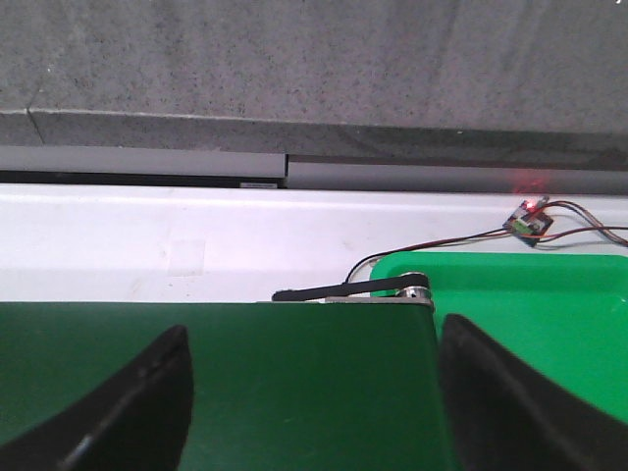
Q: how far the spot at pixel <514, 132> from the spot at pixel <457, 392>
In cm, please.
A: About 39.9cm, straight-line.
Q: If I'm looking through this camera, how far away is the spot at pixel <410, 392>? In cm, please.
A: It's about 30.8cm away.
Q: how far away is the spot at pixel <87, 338> from the spot at pixel <198, 191>
In cm, please.
A: I'd say 21.8cm.
Q: how far away is the spot at pixel <198, 191> from the camera in this shot
In cm, please.
A: That's 50.7cm.
Q: Guess how far the spot at pixel <87, 338> is from the lens. In cm, please.
A: That's 32.0cm.
